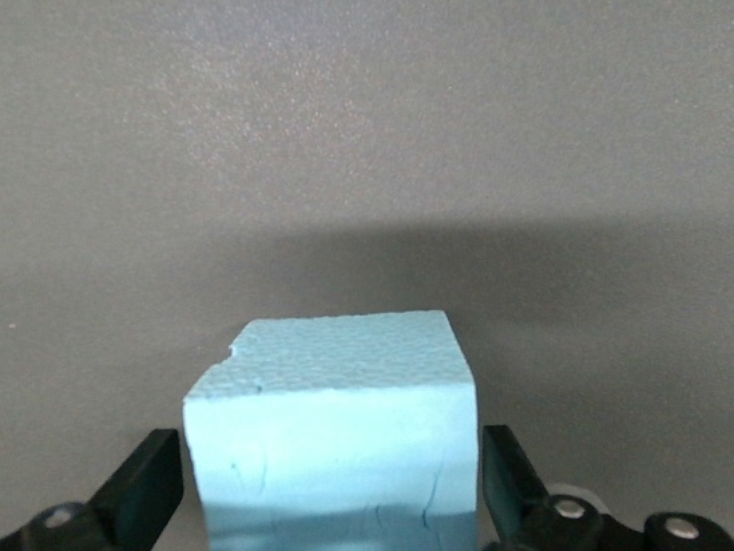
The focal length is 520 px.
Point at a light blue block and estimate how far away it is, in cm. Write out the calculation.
Position in the image: (333, 429)
Endpoints: (189, 446), (476, 446)
Size in the image = 476 - 189 = 287 px
True size ~ 5.9 cm
Distance = focal length * true size / size in the image = 520 * 5.9 / 287 = 10.7 cm
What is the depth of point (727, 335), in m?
0.15
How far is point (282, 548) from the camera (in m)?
0.11
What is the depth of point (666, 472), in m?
0.16
